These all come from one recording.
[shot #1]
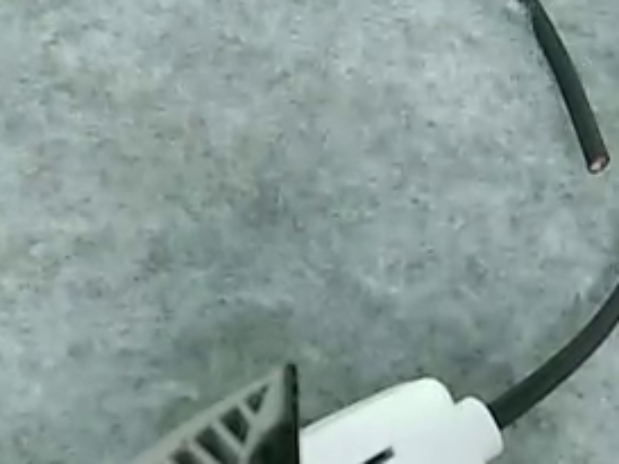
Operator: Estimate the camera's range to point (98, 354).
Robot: 0.193m.
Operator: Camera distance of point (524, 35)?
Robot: 0.231m.
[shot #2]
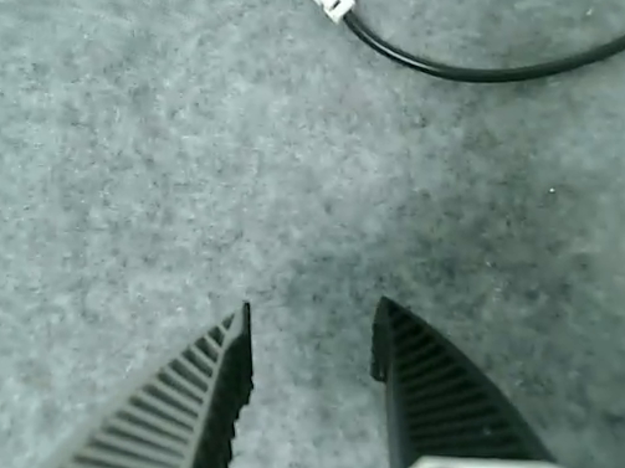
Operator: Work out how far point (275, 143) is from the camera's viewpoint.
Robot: 0.172m.
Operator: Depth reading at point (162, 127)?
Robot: 0.175m.
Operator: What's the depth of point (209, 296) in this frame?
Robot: 0.175m.
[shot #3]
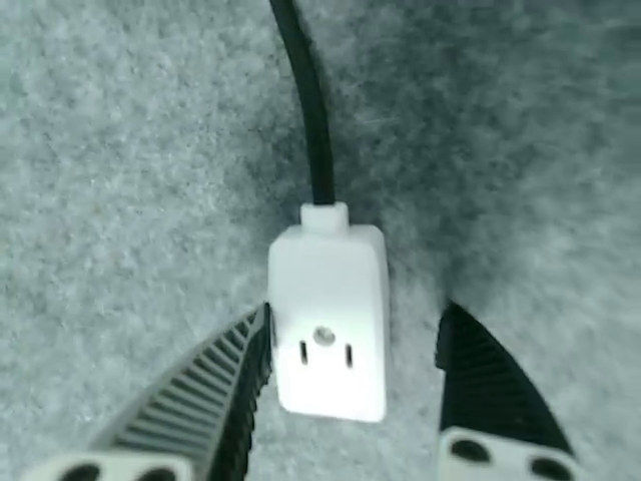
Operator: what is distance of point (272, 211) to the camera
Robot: 0.151m.
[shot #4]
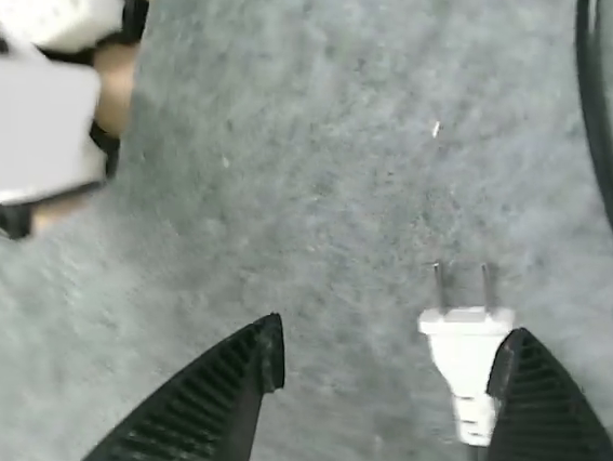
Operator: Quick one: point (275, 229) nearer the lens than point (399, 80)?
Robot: No.
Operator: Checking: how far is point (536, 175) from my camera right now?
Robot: 0.138m.
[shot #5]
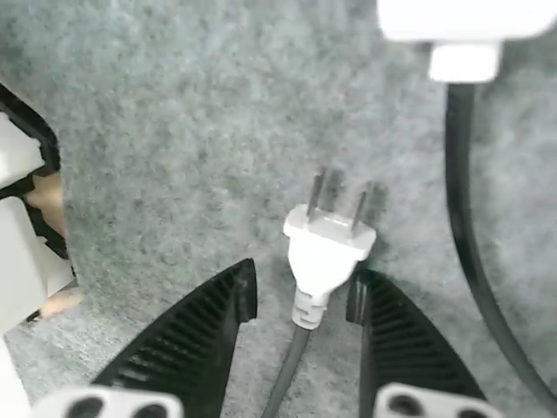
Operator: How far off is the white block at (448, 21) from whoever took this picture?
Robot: 0.080m.
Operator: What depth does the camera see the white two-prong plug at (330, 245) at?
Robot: 0.121m.
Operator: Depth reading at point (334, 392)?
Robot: 0.161m.
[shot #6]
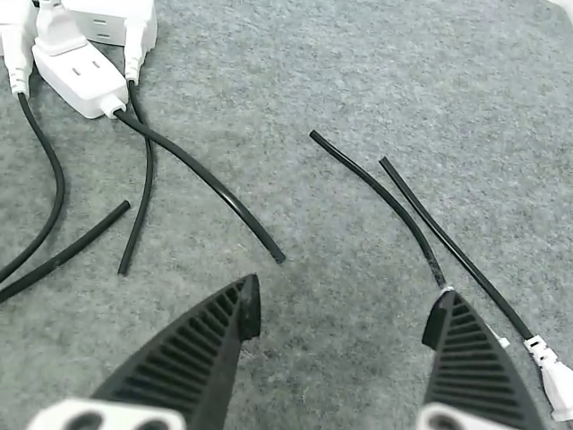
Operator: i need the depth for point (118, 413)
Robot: 0.072m.
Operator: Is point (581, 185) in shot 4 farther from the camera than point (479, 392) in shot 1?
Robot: No.
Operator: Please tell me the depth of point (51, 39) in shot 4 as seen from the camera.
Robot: 0.160m.
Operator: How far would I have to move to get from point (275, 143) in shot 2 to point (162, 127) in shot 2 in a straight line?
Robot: 0.036m.
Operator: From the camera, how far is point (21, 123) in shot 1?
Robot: 0.201m.
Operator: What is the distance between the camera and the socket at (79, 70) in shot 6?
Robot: 0.213m.
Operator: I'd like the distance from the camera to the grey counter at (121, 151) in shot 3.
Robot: 0.151m.
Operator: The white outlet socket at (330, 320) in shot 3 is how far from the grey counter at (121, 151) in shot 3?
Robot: 0.089m.
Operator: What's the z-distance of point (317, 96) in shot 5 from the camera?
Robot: 0.111m.
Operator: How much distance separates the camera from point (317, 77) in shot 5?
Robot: 0.108m.
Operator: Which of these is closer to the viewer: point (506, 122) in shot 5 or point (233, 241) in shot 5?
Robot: Point (506, 122) in shot 5.
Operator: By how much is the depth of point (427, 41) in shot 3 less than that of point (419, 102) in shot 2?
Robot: 0.051m.
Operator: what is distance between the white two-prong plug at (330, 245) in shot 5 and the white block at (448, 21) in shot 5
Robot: 0.066m.
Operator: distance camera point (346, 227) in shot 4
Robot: 0.162m.
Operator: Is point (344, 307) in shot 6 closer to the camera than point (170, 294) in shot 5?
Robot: No.
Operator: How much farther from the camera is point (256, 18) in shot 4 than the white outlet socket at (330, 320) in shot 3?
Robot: 0.024m.
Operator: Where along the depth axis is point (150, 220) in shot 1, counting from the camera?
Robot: 0.201m.
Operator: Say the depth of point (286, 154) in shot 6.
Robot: 0.236m.
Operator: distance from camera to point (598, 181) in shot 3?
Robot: 0.123m.
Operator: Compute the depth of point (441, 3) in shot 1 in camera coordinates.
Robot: 0.229m.
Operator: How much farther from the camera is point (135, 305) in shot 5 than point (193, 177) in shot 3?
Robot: 0.028m.
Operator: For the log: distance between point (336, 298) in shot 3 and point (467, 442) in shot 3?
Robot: 0.057m.
